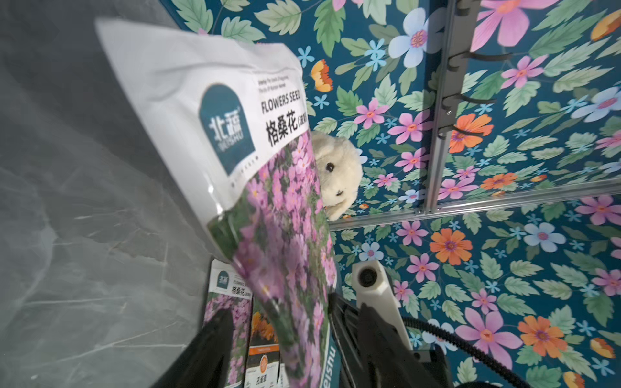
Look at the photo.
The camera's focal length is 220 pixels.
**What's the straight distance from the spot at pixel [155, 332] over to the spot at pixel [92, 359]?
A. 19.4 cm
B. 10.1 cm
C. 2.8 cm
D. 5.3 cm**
D.

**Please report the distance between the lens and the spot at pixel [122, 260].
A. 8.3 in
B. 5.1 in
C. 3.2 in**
A.

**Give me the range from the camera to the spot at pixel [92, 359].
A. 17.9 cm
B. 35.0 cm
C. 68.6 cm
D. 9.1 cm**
A.

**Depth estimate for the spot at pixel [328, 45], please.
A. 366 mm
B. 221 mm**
A.

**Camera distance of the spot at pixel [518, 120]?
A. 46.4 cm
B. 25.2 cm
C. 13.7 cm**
A.

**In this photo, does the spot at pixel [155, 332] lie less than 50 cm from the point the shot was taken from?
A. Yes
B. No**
A.

